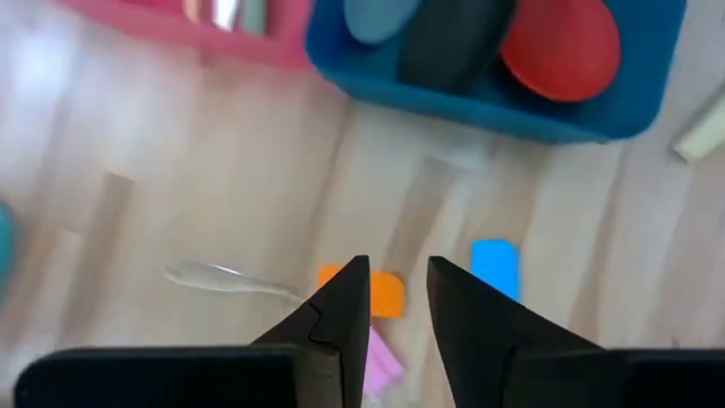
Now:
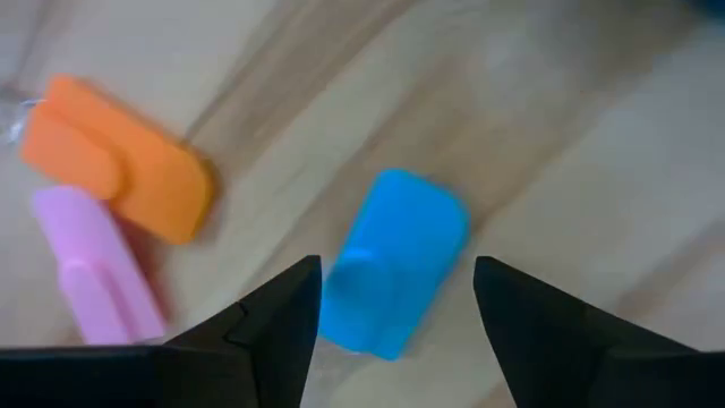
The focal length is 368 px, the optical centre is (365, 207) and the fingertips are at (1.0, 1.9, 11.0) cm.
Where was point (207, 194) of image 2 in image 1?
[402, 288]
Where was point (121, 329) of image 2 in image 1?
[382, 372]
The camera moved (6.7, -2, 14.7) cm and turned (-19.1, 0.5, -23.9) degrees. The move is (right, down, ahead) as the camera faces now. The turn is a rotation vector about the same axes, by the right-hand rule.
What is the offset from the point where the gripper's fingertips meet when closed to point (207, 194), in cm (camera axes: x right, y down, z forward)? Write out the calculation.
Match in image 1: (402, 288)
Lens distortion: small
Corrected for the turn = (402, 288) rotated by (19.1, -0.5, 23.9) degrees = (388, 175)
Shift in x = 388 − 207 = 181 px
Pixels from centre = 388 − 365 = 23 px
Depth = (focal length × move right − pixels from centre × move ahead) / shift = (368 × 6.7 − 23 × 14.7) / 181 = (2465.6 − 338.1) / 181 = 2127.5 / 181 = 11.8 cm
Right of the camera = (x − centre x) × depth / focal length = (207 − 365) × 11.8 / 368 = -5.1 cm
Down from the camera = (y − centre y) × depth / focal length = (194 − 207) × 11.8 / 368 = -0.4 cm
Offset = (right, down, depth) − fingertips = (-5.1, -0.4, 11.8) − (1.0, 1.9, 11.0) = (-6.1, -2.3, 0.8) cm
Would closing now pinch that exact spot? no
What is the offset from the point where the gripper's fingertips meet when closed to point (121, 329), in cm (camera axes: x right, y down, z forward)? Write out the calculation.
Match in image 1: (382, 372)
Lens distortion: small
Corrected for the turn = (382, 372) rotated by (19.1, -0.5, 23.9) degrees = (339, 236)
Shift in x = 339 − 121 = 218 px
Pixels from centre = 339 − 365 = -26 px
Depth = (focal length × move right − pixels from centre × move ahead) / shift = (368 × 6.7 − (-26) × 14.7) / 218 = (2465.6 − (-382.2)) / 218 = 2847.8 / 218 = 13.1 cm
Right of the camera = (x − centre x) × depth / focal length = (121 − 365) × 13.1 / 368 = -8.7 cm
Down from the camera = (y − centre y) × depth / focal length = (329 − 207) × 13.1 / 368 = 4.3 cm
Offset = (right, down, depth) − fingertips = (-8.7, 4.3, 13.1) − (1.0, 1.9, 11.0) = (-9.7, 2.4, 2.1) cm
Would closing now pinch that exact spot? no
